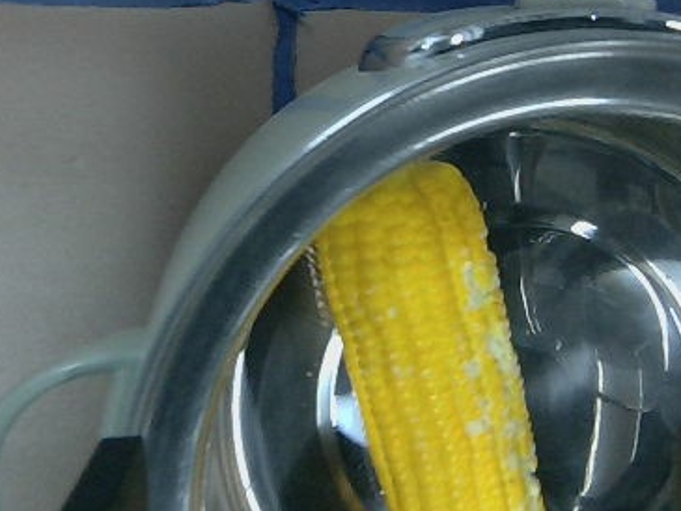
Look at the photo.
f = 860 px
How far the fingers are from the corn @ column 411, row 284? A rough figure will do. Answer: Approximately 9 centimetres.
